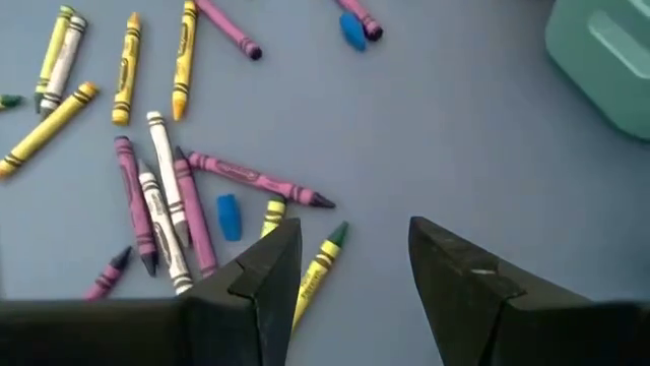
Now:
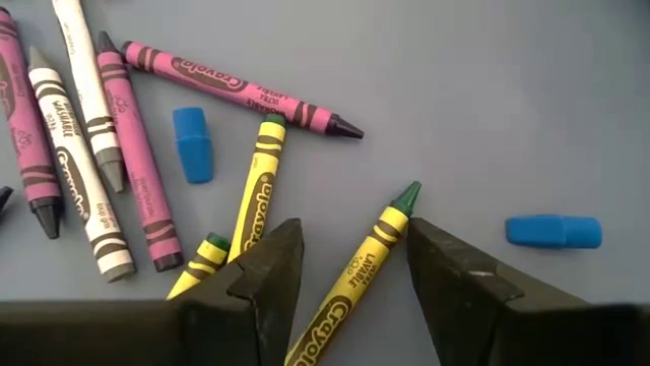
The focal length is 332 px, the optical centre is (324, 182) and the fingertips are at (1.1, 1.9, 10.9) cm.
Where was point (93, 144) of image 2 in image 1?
[173, 219]
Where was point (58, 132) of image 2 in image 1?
[154, 212]
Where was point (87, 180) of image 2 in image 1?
[170, 241]
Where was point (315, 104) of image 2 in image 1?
[303, 186]
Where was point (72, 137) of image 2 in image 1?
[162, 215]
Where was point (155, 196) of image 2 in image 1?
[207, 250]
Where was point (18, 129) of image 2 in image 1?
[134, 212]
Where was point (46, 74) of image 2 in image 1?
[148, 176]
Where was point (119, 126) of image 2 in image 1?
[186, 207]
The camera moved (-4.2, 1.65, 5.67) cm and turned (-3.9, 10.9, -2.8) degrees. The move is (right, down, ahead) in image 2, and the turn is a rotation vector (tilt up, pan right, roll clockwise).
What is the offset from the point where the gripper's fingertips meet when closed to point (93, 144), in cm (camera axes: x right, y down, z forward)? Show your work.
In image 1: (173, 219)
Lens distortion: small
With the camera's turn undone = (173, 219) rotated by (3.9, -10.9, 2.8) degrees = (88, 189)
Disparity in y = 189 - 144 = 45 px
Pixels from centre = 189 - 182 = 7 px
Depth = (focal length · move down - pixels from centre · move ahead) / disparity = (332 · 1.65 - 7 · 5.67) / 45 = (547.8 - 39.69) / 45 = 508.11 / 45 = 11.3 cm
Right of the camera = (x - centre x) · depth / focal length = (93 - 324) · 11.3 / 332 = -7.9 cm
Down from the camera = (y - centre y) · depth / focal length = (144 - 182) · 11.3 / 332 = -1.3 cm
From the fingertips = (right, down, depth) - fingertips = (-7.9, -1.3, 11.3) - (1.1, 1.9, 10.9) = (-9.0, -3.2, 0.4) cm
Between the fingers? no
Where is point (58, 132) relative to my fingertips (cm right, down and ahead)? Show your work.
In image 1: (154, 212)
Lens distortion: small
With the camera's turn undone = (154, 212) rotated by (3.9, -10.9, 2.8) degrees = (64, 181)
Disparity in y = 181 - 132 = 49 px
Pixels from centre = 181 - 182 = -1 px
Depth = (focal length · move down - pixels from centre · move ahead) / disparity = (332 · 1.65 - (-1) · 5.67) / 49 = (547.8 - (-5.67)) / 49 = 553.47 / 49 = 11.3 cm
Right of the camera = (x - centre x) · depth / focal length = (58 - 324) · 11.3 / 332 = -9.1 cm
Down from the camera = (y - centre y) · depth / focal length = (132 - 182) · 11.3 / 332 = -1.7 cm
From the fingertips = (right, down, depth) - fingertips = (-9.1, -1.7, 11.3) - (1.1, 1.9, 10.9) = (-10.2, -3.6, 0.4) cm
Between the fingers? no
